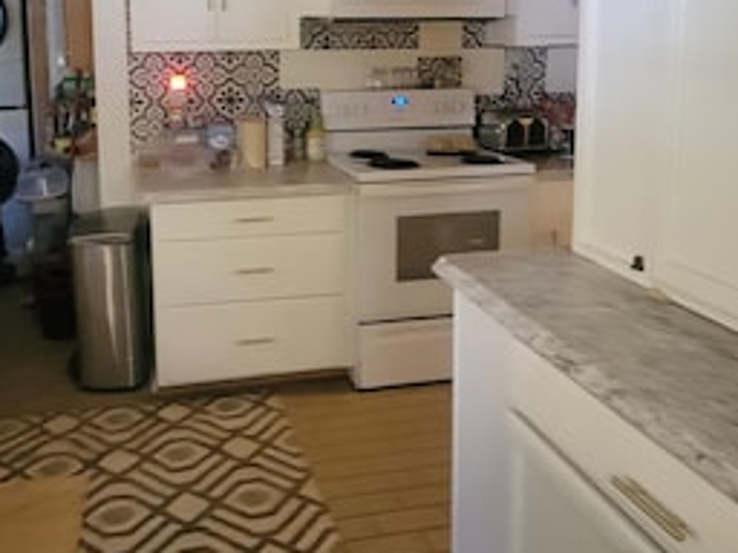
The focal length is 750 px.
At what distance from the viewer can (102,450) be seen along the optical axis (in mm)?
2717

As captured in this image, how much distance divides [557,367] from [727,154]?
454 millimetres

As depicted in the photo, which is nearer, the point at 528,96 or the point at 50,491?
the point at 50,491

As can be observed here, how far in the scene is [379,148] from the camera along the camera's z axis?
11.4ft

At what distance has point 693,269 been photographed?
142 centimetres

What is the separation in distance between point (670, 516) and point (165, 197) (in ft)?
6.78

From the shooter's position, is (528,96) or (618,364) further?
(528,96)

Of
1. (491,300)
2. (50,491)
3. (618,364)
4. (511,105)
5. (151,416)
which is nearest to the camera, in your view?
(618,364)

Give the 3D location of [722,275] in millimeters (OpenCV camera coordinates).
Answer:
(588, -20, 1358)

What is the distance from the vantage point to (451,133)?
3.53 m

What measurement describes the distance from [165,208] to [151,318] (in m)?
0.56

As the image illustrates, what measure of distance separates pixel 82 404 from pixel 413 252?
144cm

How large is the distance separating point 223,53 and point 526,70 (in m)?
1.48

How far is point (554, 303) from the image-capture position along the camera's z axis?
1499 mm

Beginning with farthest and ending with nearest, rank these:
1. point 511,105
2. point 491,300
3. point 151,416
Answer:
1. point 511,105
2. point 151,416
3. point 491,300

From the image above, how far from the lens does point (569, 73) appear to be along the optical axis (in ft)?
12.1

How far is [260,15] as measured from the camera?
3.00 metres

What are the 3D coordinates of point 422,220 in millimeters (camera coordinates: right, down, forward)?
(198, -249, 3032)

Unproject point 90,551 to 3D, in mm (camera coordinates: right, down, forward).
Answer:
(-796, 745, 2235)

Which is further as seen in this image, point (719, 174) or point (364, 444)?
point (364, 444)

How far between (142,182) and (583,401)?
2.10 metres

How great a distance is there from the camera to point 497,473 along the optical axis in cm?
171

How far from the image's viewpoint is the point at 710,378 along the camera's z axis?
4.02 ft
